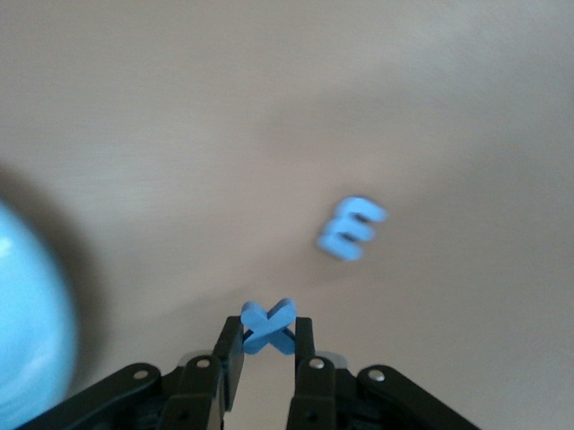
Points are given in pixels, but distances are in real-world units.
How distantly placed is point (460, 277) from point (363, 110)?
121 millimetres

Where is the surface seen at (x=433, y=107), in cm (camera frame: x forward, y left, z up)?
(19.7, -8.2, 6.3)

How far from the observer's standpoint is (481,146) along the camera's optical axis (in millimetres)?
203

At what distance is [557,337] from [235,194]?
23.2 cm

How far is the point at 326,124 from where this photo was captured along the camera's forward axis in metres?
0.198

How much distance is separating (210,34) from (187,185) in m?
0.084

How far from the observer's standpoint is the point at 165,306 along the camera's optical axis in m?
0.219

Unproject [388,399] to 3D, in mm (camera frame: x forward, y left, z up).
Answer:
(98, -28, -51)

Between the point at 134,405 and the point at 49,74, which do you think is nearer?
the point at 134,405

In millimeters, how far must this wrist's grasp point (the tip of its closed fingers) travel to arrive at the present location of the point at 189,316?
78

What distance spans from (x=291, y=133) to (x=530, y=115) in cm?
13.9

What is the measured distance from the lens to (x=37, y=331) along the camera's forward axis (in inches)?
8.03

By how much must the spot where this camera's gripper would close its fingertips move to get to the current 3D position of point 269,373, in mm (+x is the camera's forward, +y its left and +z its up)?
(67, 3, -41)

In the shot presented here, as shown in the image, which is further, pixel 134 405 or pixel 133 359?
pixel 133 359

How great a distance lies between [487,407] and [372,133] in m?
0.206

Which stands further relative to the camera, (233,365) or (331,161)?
(331,161)

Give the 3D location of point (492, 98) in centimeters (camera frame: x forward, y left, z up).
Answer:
(19.7, -11.6, 6.9)

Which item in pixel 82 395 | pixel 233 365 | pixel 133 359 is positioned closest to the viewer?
pixel 82 395

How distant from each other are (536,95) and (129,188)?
0.241m

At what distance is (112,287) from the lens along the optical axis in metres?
0.215

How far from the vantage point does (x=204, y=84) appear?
0.192 m

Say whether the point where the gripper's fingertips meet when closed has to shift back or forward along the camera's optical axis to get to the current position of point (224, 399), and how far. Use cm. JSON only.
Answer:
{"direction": "back", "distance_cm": 4.0}

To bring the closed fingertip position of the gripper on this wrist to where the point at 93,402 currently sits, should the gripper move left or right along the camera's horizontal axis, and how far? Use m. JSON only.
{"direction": "left", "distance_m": 0.044}

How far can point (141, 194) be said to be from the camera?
20.4cm

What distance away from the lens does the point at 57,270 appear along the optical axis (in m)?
0.210

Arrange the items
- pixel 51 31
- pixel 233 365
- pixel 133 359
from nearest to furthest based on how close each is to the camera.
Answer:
pixel 233 365
pixel 51 31
pixel 133 359

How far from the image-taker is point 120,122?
0.640 feet
